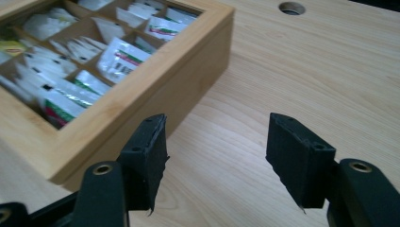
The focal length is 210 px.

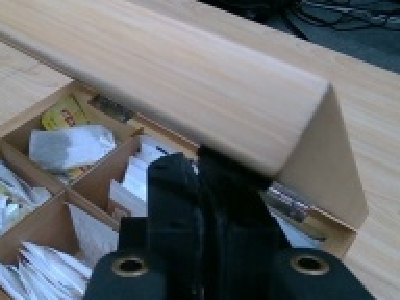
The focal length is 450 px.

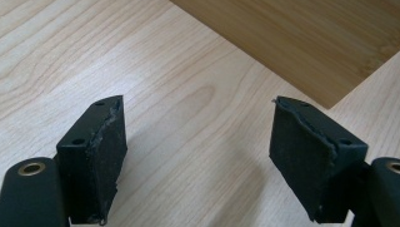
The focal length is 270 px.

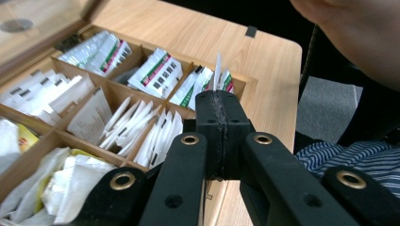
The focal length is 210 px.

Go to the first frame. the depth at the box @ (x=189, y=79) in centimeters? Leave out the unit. 21.1
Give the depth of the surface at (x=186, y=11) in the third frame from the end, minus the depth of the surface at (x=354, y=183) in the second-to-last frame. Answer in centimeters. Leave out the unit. 51.7
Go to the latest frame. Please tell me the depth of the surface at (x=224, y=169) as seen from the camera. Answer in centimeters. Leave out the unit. 8.8
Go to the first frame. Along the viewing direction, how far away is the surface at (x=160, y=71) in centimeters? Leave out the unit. 16.8
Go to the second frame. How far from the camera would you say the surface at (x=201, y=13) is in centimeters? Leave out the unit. 58.4
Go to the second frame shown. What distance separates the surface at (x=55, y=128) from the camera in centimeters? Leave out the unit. 32.2
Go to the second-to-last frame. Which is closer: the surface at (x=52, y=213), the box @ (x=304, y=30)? surface at (x=52, y=213)
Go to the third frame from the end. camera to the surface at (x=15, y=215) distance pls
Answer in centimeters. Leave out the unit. 25.4
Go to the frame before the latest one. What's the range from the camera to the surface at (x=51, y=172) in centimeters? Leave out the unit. 5.8
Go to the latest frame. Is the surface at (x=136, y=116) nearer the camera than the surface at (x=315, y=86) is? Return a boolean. true
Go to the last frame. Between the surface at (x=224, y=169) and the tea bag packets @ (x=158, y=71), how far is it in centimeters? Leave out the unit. 16.7
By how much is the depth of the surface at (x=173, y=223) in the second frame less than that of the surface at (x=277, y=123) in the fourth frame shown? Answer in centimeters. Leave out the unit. 22.2
